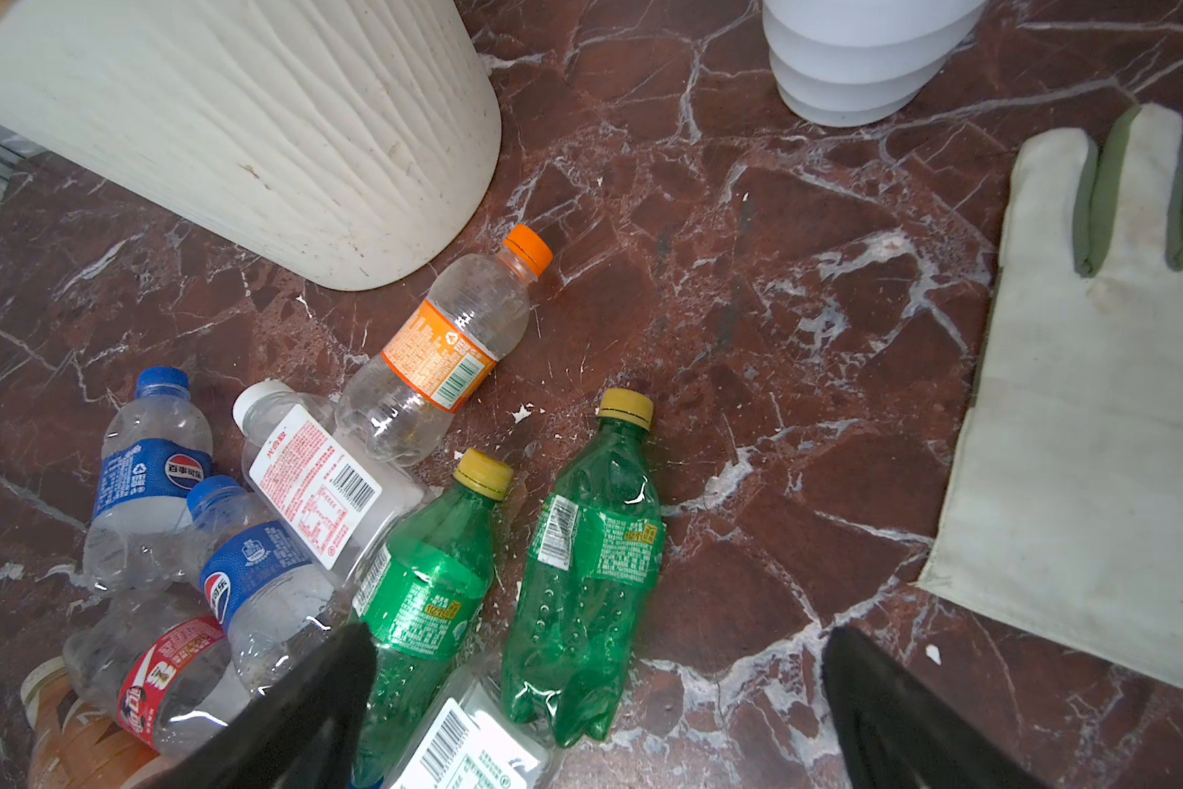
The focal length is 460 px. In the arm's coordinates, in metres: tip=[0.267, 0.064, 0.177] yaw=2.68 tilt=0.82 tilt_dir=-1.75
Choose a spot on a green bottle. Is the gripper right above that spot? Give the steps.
Green bottle: at (586, 559)
Going straight down, the gripper lands at: (677, 582)
Error right in the picture: about -0.039 m
Error up in the picture: about 0.012 m
Picture right, in the arm's axes = (cos(yaw), sin(yaw)) = (cos(2.68), sin(2.68)) = (-0.895, 0.445)
Picture up, in the arm's axes = (-sin(yaw), cos(yaw)) = (-0.445, -0.895)
Move = error right * picture right + error up * picture up = -0.039 * (-0.895, 0.445) + 0.012 * (-0.445, -0.895) = (0.030, -0.028) m
New position = tip + move = (0.267, 0.064) + (0.030, -0.028) = (0.297, 0.036) m
Distance to move = sqrt(0.030^2 + (-0.028)^2) = 0.041 m
Lined up (within 0.02 m)? 0.041 >= 0.02, so no
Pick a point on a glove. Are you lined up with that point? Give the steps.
Glove: at (1101, 432)
Going straight down, the gripper lands at: (677, 582)
Error right in the picture: about 0.196 m
Error up in the picture: about 0.062 m
Picture right, in the arm's axes = (cos(yaw), sin(yaw)) = (cos(2.68), sin(2.68)) = (-0.895, 0.445)
Picture up, in the arm's axes = (-sin(yaw), cos(yaw)) = (-0.445, -0.895)
Move = error right * picture right + error up * picture up = 0.196 * (-0.895, 0.445) + 0.062 * (-0.445, -0.895) = (-0.203, 0.032) m
New position = tip + move = (0.267, 0.064) + (-0.203, 0.032) = (0.064, 0.096) m
Distance to move = sqrt((-0.203)^2 + 0.032^2) = 0.206 m
Lined up (within 0.02 m)? 0.206 >= 0.02, so no
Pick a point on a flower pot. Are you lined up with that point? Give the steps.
Flower pot: at (868, 42)
Going straight down, the gripper lands at: (677, 582)
Error right in the picture: about 0.116 m
Error up in the picture: about 0.234 m
Picture right, in the arm's axes = (cos(yaw), sin(yaw)) = (cos(2.68), sin(2.68)) = (-0.895, 0.445)
Picture up, in the arm's axes = (-sin(yaw), cos(yaw)) = (-0.445, -0.895)
Move = error right * picture right + error up * picture up = 0.116 * (-0.895, 0.445) + 0.234 * (-0.445, -0.895) = (-0.208, -0.158) m
New position = tip + move = (0.267, 0.064) + (-0.208, -0.158) = (0.059, -0.094) m
Distance to move = sqrt((-0.208)^2 + (-0.158)^2) = 0.261 m
Lined up (within 0.02 m)? 0.261 >= 0.02, so no
